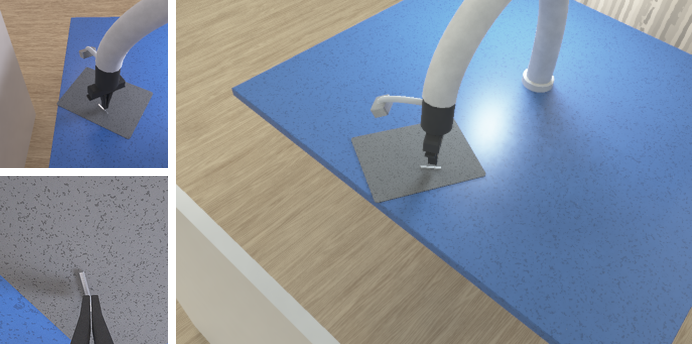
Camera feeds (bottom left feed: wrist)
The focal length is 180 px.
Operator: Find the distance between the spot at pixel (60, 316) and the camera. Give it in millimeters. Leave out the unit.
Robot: 201
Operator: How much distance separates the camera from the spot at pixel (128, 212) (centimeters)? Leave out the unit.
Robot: 14.1
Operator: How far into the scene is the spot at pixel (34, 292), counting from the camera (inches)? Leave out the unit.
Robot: 7.3
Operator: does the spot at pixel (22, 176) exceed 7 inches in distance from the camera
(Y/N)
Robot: N
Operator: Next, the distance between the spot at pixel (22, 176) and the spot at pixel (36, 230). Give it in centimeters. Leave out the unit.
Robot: 4.2
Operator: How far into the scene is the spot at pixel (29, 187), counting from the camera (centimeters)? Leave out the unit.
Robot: 13.6
